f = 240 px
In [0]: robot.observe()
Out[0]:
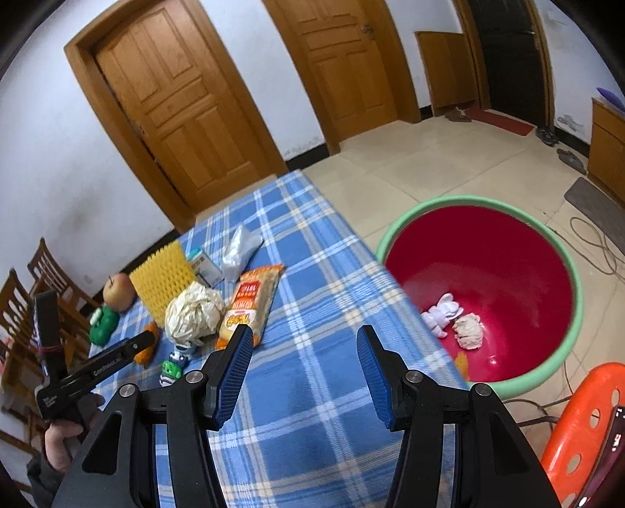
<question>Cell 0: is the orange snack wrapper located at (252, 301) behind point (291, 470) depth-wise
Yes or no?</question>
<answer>Yes</answer>
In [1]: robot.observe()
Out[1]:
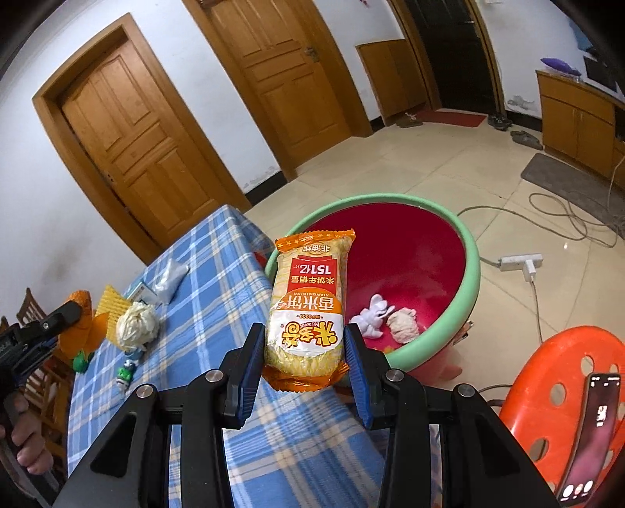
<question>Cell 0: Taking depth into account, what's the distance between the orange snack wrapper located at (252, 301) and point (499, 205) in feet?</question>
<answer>~1.0 feet</answer>
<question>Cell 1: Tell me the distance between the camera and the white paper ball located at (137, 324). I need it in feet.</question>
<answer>~0.8 feet</answer>
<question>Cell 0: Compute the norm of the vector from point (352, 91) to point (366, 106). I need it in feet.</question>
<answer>~0.6 feet</answer>
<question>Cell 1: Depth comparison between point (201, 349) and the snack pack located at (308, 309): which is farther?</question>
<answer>Point (201, 349)</answer>
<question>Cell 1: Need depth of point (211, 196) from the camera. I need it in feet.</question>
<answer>~6.1 feet</answer>
